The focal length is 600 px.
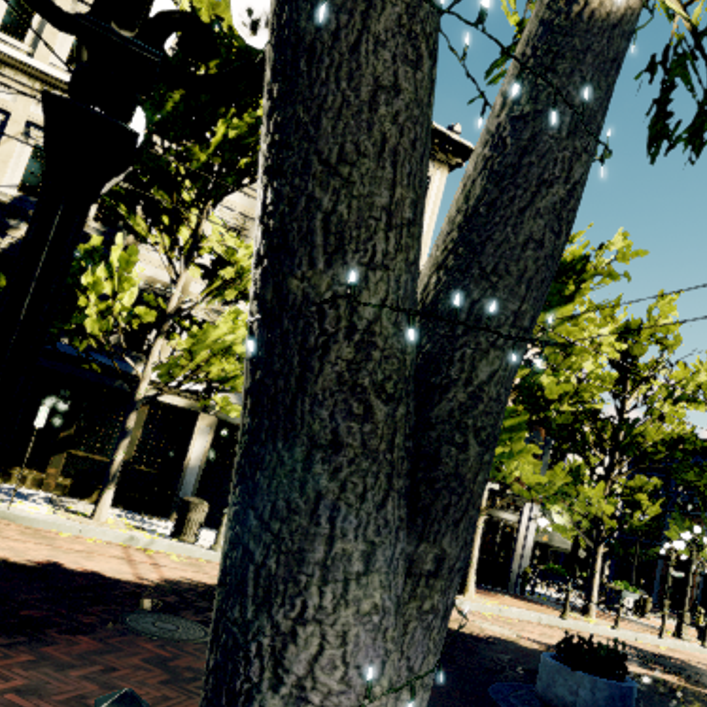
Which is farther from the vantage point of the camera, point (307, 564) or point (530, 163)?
point (530, 163)

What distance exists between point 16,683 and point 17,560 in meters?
4.25

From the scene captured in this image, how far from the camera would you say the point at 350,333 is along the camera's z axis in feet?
3.78

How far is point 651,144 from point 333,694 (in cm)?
504

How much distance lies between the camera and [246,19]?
2.19m

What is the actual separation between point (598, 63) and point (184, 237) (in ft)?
47.0

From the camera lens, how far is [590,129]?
5.95ft

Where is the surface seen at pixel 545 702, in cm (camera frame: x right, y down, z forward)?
(212, 386, 638)

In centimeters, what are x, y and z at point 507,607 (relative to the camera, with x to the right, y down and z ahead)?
(398, 658, 1507)

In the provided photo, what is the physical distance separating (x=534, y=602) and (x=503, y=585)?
68.9 inches

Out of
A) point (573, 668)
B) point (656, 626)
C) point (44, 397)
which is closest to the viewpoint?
point (573, 668)

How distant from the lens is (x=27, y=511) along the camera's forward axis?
11110mm

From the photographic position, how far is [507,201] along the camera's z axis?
1676 millimetres

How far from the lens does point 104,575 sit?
830 centimetres

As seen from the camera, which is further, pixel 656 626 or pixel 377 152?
pixel 656 626

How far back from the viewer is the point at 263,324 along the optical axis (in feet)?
3.92

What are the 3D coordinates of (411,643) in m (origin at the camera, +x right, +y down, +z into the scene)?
(0.12, 0.61, 1.22)

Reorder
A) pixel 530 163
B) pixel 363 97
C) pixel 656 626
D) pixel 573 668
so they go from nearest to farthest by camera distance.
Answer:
1. pixel 363 97
2. pixel 530 163
3. pixel 573 668
4. pixel 656 626

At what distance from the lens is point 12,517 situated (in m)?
10.7

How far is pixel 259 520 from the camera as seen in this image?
1152 mm

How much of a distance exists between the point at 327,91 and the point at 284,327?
0.45m

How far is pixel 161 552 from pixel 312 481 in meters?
11.4

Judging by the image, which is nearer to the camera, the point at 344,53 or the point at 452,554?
the point at 344,53
